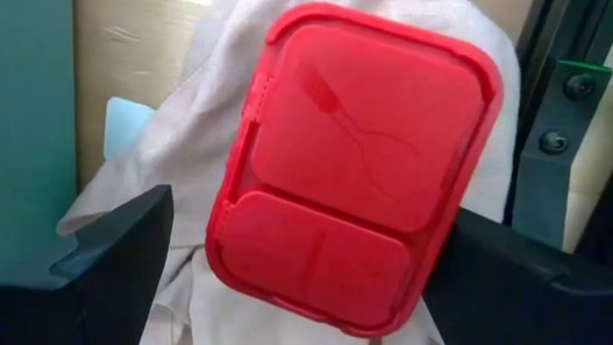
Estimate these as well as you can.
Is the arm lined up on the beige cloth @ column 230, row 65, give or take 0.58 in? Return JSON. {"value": false}
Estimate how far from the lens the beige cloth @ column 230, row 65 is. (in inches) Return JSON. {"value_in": 6}
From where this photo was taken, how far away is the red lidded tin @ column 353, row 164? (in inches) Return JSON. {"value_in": 3}
